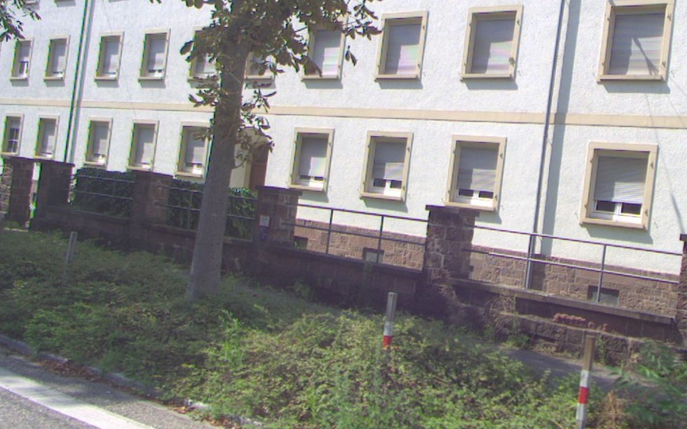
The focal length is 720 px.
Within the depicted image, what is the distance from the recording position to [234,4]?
6.86 m

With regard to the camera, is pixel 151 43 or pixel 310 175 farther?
pixel 151 43

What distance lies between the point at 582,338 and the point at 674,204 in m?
6.55

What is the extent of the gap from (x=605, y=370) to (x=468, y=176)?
947 centimetres

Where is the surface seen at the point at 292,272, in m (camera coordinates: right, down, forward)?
(-0.77, 0.89, 11.86)

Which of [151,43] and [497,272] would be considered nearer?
[497,272]

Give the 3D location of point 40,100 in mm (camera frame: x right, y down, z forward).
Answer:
(-11593, -4274, 30825)

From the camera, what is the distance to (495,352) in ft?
27.9

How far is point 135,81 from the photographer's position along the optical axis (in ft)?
87.1

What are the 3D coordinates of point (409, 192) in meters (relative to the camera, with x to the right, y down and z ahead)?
(1.68, -0.53, 18.02)

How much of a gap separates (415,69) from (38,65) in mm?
18841

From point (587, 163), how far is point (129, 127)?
678 inches

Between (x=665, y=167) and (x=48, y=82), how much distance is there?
24.8m

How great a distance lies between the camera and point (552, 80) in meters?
15.4

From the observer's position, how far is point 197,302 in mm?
6848

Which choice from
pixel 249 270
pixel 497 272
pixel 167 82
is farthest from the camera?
pixel 167 82

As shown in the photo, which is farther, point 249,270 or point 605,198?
point 605,198

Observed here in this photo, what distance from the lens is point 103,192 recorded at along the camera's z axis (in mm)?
16807

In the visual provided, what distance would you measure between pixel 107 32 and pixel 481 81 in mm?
16415

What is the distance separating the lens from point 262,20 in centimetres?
708

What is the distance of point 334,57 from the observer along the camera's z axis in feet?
67.0

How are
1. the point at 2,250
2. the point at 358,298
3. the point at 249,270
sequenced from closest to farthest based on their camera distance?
the point at 2,250 → the point at 358,298 → the point at 249,270

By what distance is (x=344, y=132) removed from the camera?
19706 mm
